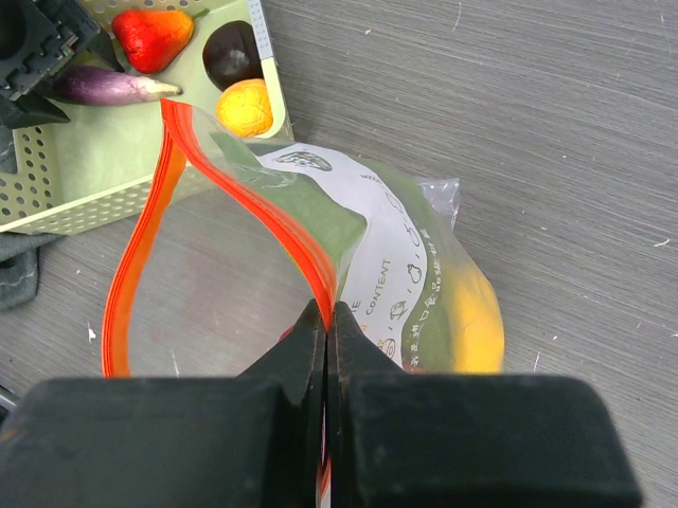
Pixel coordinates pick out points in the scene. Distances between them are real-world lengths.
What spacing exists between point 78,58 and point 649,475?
2.094ft

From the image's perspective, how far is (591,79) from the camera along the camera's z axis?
1.154 ft

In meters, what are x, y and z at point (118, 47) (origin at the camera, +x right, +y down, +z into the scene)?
(-0.228, -0.225, 0.437)

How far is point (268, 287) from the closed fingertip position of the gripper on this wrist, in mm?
254

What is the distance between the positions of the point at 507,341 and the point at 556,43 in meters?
0.26

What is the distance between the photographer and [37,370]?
44.4 centimetres

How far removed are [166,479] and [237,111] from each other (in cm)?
36.2

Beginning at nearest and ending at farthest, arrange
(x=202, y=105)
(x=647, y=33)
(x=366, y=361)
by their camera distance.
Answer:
(x=366, y=361)
(x=647, y=33)
(x=202, y=105)

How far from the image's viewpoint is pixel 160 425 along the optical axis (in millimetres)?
32

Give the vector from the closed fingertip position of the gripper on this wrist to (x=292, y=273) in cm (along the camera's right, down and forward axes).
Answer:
(-3.6, -0.4, 24.3)

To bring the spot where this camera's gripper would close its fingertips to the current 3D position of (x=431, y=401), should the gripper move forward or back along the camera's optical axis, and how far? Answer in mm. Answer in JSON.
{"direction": "back", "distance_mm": 116}

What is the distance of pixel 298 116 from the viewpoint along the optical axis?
1.334 feet

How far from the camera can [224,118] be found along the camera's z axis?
364 millimetres

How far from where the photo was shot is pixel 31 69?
1.143 ft

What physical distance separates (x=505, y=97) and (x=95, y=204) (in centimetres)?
37.4

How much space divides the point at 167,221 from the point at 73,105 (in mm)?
186

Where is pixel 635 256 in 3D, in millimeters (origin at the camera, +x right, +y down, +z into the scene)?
(243, -2, 332)

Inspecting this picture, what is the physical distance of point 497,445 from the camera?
1.22 inches

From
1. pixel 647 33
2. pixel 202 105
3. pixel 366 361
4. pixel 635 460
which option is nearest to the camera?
pixel 366 361

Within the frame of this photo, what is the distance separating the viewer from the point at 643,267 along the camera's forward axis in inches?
12.98

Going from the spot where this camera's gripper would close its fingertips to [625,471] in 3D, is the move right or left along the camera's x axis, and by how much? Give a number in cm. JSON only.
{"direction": "right", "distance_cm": 2.4}

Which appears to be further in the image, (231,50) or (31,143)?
(31,143)

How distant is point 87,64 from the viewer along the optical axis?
0.43 metres

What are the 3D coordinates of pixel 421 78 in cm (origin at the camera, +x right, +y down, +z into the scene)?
(8.2, -16.7, 38.4)

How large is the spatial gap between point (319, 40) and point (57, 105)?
0.31 metres

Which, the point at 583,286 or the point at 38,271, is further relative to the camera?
the point at 38,271

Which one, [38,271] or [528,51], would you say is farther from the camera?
[38,271]
